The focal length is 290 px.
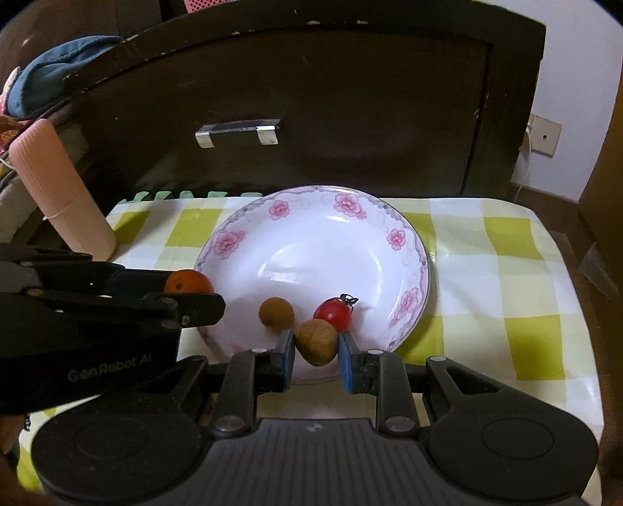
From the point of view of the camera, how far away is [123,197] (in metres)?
0.38

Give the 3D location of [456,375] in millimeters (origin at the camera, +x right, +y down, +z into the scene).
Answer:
(44, 33, 79)

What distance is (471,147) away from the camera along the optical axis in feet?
0.74

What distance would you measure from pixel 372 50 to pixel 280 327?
228mm

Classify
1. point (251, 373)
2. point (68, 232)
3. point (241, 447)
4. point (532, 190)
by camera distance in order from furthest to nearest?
1. point (532, 190)
2. point (68, 232)
3. point (251, 373)
4. point (241, 447)

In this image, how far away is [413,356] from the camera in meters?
0.19

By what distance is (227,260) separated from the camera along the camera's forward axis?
0.25 metres

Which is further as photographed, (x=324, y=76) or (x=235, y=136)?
(x=235, y=136)

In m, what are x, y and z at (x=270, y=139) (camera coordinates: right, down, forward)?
(-0.042, -0.122, 0.250)

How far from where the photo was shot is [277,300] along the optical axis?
0.21 metres

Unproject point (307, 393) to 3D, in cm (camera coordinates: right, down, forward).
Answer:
(-0.5, 8.5, 18.8)

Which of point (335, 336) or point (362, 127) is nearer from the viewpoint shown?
point (335, 336)

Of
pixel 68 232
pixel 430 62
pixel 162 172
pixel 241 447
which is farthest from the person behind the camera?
pixel 162 172

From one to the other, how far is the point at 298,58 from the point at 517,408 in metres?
0.26

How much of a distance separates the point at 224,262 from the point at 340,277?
0.10 m

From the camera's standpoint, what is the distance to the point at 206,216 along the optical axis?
12.18 inches

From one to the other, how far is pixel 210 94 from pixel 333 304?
23.3cm

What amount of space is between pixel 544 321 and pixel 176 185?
1.423ft

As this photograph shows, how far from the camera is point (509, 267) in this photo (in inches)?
8.48

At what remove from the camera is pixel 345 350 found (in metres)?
0.12

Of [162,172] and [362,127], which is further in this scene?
[162,172]

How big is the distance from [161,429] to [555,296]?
278 millimetres

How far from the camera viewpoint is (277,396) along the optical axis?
189 mm
